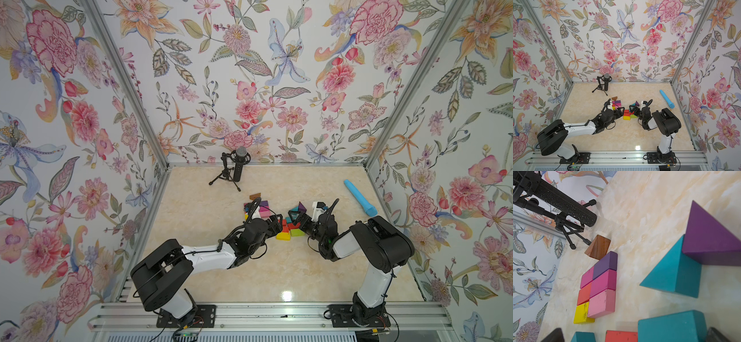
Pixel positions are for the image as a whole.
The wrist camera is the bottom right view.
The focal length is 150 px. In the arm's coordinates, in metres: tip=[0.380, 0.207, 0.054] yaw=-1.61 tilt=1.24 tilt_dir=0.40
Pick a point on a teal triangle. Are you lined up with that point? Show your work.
Teal triangle: at (670, 271)
Going straight down, the gripper lands at: (666, 341)
Gap right in the image ≈ 0.022 m
Gap up in the image ≈ 0.041 m
Image right, in the arm's axes = (cos(yaw), sin(yaw)) = (cos(-1.61), sin(-1.61)) = (-0.039, -0.999)
Image up, in the arm's axes = (-sin(yaw), cos(yaw)) = (0.999, -0.039)
Move = gap right × image right + gap up × image up = 0.022 × (-0.039, -0.999) + 0.041 × (0.999, -0.039) = (0.040, -0.024) m
Goal = tip + move = (0.380, 0.207) + (0.040, -0.024) = (0.420, 0.183) m
Distance to move = √(0.040² + (-0.024)²) = 0.047 m
Lined up (within 0.02 m)? 0.047 ≥ 0.02, so no
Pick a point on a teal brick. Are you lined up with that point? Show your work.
Teal brick: at (670, 337)
Going straight down, the gripper lands at: (666, 341)
Gap right in the image ≈ 0.004 m
Gap up in the image ≈ 0.002 m
Image right, in the arm's axes = (cos(yaw), sin(yaw)) = (cos(-1.61), sin(-1.61)) = (-0.039, -0.999)
Image up, in the arm's axes = (-sin(yaw), cos(yaw)) = (0.999, -0.039)
Move = gap right × image right + gap up × image up = 0.004 × (-0.039, -0.999) + 0.002 × (0.999, -0.039) = (0.002, -0.004) m
Goal = tip + move = (0.380, 0.207) + (0.002, -0.004) = (0.382, 0.203) m
Distance to move = √(0.002² + (-0.004)²) = 0.004 m
Lined up (within 0.02 m)? 0.004 < 0.02, so yes
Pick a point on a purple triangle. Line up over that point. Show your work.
Purple triangle: at (709, 239)
Going straight down, the gripper lands at: (666, 341)
Gap right in the image ≈ 0.054 m
Gap up in the image ≈ 0.050 m
Image right, in the arm's axes = (cos(yaw), sin(yaw)) = (cos(-1.61), sin(-1.61)) = (-0.039, -0.999)
Image up, in the arm's axes = (-sin(yaw), cos(yaw)) = (0.999, -0.039)
Move = gap right × image right + gap up × image up = 0.054 × (-0.039, -0.999) + 0.050 × (0.999, -0.039) = (0.048, -0.056) m
Goal = tip + move = (0.380, 0.207) + (0.048, -0.056) = (0.428, 0.151) m
Distance to move = √(0.048² + (-0.056)²) = 0.074 m
Lined up before the move (within 0.02 m)? 0.074 ≥ 0.02, so no
